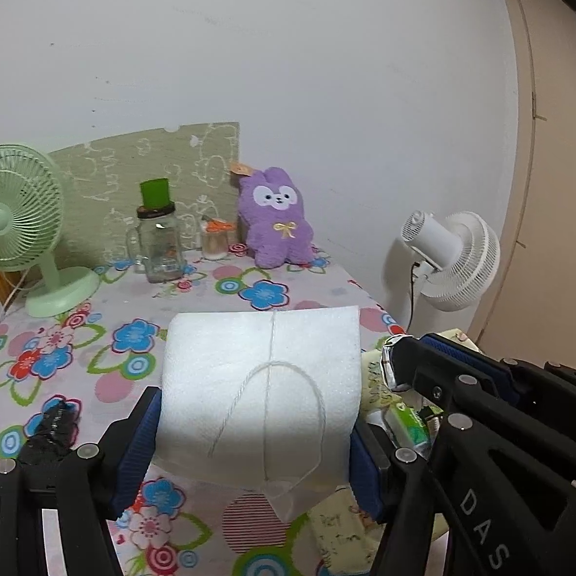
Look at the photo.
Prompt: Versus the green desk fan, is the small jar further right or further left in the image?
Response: right

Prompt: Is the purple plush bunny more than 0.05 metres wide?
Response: yes

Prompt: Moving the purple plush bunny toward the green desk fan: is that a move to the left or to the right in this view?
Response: left

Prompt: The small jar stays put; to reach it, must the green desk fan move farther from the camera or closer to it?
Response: farther

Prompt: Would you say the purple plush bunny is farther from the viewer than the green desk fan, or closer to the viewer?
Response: farther

